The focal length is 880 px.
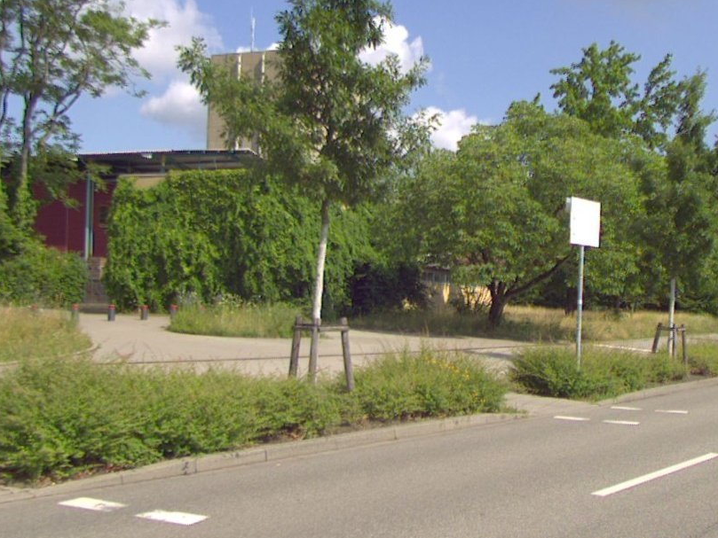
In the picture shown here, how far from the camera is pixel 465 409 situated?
11917 mm

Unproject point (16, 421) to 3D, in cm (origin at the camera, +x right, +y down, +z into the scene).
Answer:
(-274, 119, 715)

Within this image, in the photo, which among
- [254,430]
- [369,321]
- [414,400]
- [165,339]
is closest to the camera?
[254,430]

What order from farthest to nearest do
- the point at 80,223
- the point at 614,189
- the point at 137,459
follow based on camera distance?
the point at 80,223 → the point at 614,189 → the point at 137,459

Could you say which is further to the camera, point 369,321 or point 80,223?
point 80,223

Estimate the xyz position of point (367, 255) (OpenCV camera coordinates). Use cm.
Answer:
(40, -52, 3787)

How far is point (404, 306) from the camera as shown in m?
37.5

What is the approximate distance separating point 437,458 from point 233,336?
15.6m

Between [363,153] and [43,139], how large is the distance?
3695cm

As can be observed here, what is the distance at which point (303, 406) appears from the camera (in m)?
9.38

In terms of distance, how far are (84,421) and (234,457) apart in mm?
1533

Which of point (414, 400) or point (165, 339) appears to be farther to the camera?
point (165, 339)

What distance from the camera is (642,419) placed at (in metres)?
12.0

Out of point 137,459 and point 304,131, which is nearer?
point 137,459

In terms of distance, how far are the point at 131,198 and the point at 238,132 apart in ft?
95.0

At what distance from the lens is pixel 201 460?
7.93m

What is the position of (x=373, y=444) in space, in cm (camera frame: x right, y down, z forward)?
(17, 184, 952)

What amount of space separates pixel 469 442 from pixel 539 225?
19470mm

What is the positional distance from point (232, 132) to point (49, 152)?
37.0 m

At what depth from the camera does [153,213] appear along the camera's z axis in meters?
37.0

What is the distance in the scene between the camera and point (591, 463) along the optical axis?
27.4 ft

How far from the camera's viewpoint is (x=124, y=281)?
36591mm

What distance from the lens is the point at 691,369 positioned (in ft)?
61.1
